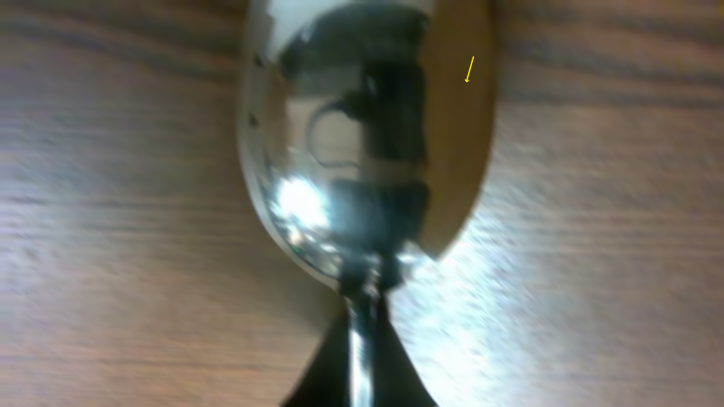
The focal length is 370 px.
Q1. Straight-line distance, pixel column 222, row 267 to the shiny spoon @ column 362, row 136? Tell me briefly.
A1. The distance is about 4.7 cm.

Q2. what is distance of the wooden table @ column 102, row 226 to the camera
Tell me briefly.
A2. The depth is 8.2 cm.

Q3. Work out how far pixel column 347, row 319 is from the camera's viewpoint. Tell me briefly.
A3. 8.9 cm.

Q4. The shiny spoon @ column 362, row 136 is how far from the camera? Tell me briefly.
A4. Roughly 6.6 cm.

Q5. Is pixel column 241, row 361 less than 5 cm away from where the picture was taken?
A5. no

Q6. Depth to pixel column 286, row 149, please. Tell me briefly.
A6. Close to 6.8 cm.

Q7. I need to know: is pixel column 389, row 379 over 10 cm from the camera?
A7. no

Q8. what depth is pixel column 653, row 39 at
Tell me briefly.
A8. I'd estimate 6.1 cm.

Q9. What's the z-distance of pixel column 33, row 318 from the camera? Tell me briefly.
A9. Around 9.7 cm.

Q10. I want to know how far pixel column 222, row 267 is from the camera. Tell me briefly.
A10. Pixel column 222, row 267 sits about 8.6 cm away.

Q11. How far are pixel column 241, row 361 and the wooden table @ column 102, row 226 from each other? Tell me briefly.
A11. Somewhere around 5.1 cm.

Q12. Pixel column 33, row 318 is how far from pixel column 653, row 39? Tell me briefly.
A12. Roughly 15.3 cm in a straight line.

